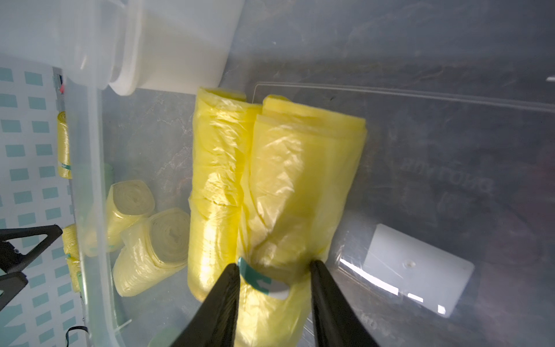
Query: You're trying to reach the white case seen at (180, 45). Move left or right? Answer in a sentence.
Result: To line up with the white case seen at (180, 45), the gripper must shift left.
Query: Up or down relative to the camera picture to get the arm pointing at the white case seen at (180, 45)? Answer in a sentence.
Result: In the camera picture, the jaws need to travel toward the white case seen at (180, 45) by going up.
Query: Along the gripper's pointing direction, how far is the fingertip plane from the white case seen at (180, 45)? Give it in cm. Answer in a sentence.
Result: The approach depth from the fingertips to the white case seen at (180, 45) is about 7.7 cm.
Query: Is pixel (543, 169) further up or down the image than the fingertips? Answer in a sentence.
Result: Pixel (543, 169) is further up in the image.
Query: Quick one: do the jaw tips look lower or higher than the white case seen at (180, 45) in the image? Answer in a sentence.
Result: In the image, the jaw tips appear lower than the white case seen at (180, 45).
